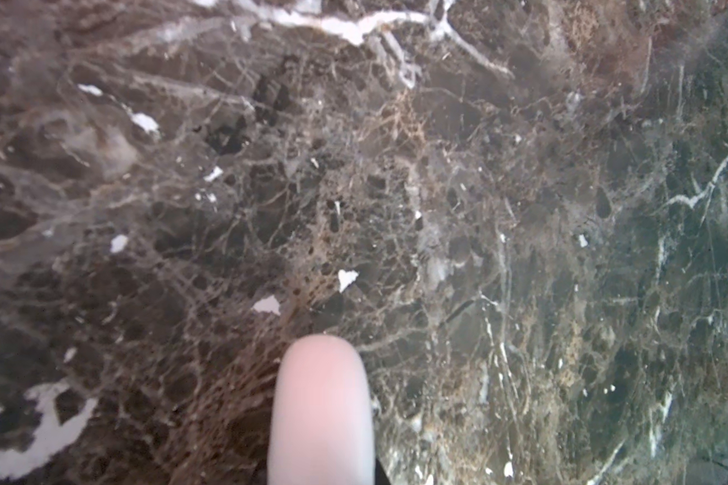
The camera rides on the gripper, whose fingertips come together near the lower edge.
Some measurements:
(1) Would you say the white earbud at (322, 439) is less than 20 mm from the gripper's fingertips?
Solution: No.
